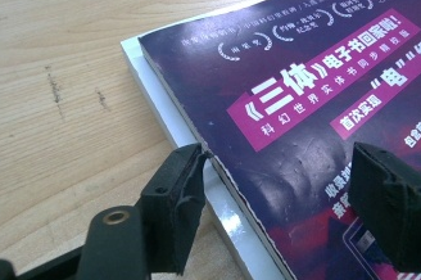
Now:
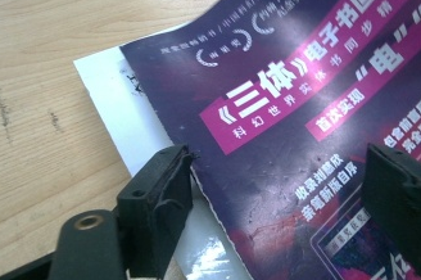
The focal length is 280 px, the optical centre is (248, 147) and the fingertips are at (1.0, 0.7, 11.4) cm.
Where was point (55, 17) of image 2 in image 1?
out of view
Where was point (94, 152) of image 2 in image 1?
[140, 130]
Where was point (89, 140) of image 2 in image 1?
[134, 119]
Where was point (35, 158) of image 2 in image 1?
[86, 134]
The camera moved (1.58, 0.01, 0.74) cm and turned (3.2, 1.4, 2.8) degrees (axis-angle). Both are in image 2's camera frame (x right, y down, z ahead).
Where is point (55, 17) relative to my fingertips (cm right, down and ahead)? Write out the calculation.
In image 1: out of view, so can't triangulate
Depth ≈ 19.0 cm
Right of the camera ≈ -13.2 cm
Down from the camera ≈ -9.0 cm
From the fingertips = (right, down, depth) - fingertips = (-13.2, -9.0, 19.0) - (1.0, 0.7, 11.4) = (-14.2, -9.7, 7.6) cm
Would the fingertips close on that exact spot? no
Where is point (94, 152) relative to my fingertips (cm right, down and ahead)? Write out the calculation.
In image 1: (140, 130)
Lens distortion: small
With the camera's turn undone = (140, 130) rotated by (-3.2, -1.4, -2.8) degrees = (132, 151)
Parallax in x = 132 - 94 = 38 px
Pixels from centre = 132 - 248 = -116 px
Depth = (focal length · move right - pixels from centre · move ahead) / parallax = (280 · 1.58 - (-116) · 0.74) / 38 = (442.4 - (-85.84)) / 38 = 528.24 / 38 = 13.9 cm
Right of the camera = (x - centre x) · depth / focal length = (94 - 248) · 13.9 / 280 = -7.6 cm
Down from the camera = (y - centre y) · depth / focal length = (152 - 147) · 13.9 / 280 = 0.2 cm
From the fingertips = (right, down, depth) - fingertips = (-7.6, 0.2, 13.9) - (1.0, 0.7, 11.4) = (-8.6, -0.5, 2.5) cm
Would the fingertips close on that exact spot? no
